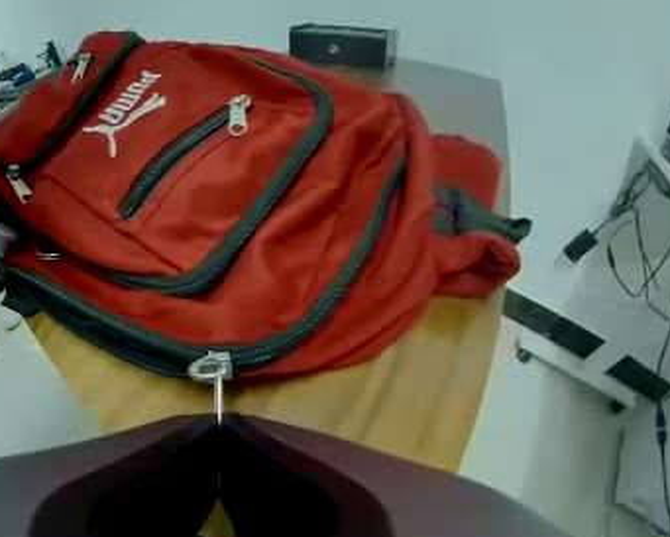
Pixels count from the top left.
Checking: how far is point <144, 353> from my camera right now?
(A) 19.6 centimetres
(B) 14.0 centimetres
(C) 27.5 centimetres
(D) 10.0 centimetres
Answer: (B) 14.0 centimetres
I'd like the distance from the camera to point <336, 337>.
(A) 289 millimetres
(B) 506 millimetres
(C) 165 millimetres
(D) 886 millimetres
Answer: (C) 165 millimetres
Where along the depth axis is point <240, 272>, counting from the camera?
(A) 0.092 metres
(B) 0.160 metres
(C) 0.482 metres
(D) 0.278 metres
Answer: (B) 0.160 metres
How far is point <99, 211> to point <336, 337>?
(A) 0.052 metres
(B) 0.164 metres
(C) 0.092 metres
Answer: (B) 0.164 metres
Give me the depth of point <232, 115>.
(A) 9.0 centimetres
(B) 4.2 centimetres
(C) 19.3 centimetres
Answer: (C) 19.3 centimetres
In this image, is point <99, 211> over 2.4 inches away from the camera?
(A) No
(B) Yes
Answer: (B) Yes
